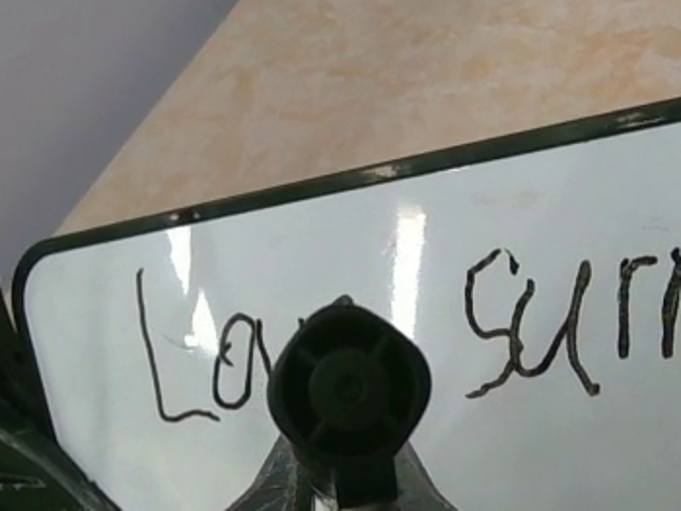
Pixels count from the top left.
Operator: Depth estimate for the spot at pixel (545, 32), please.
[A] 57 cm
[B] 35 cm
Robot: [A]
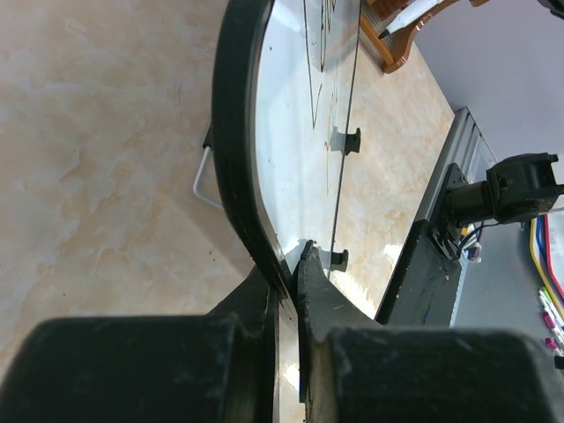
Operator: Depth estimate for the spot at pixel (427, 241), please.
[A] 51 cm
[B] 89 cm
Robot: [A]
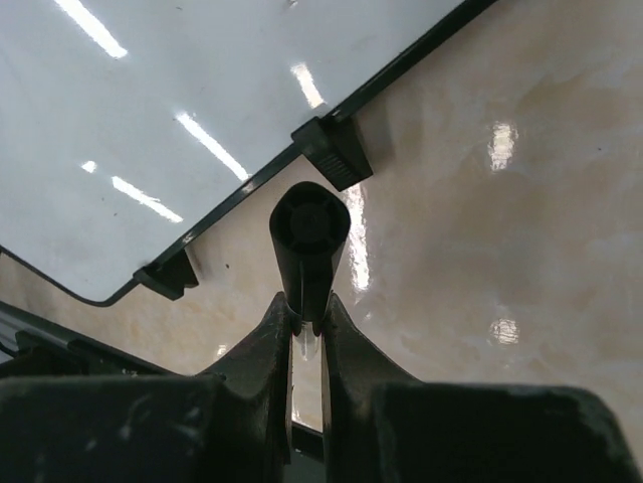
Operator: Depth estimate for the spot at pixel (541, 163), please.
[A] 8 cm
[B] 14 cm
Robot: [B]
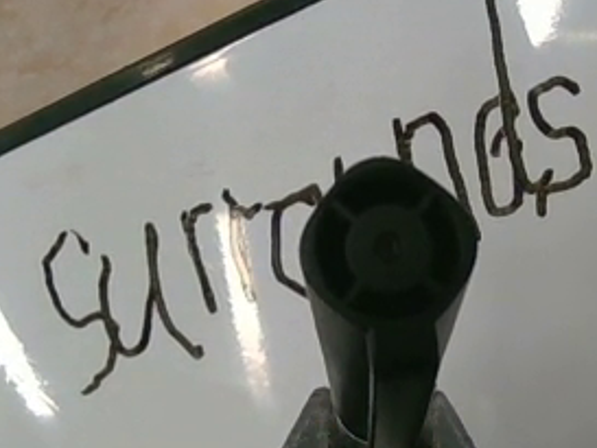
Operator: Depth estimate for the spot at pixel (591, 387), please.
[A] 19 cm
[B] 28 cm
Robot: [A]
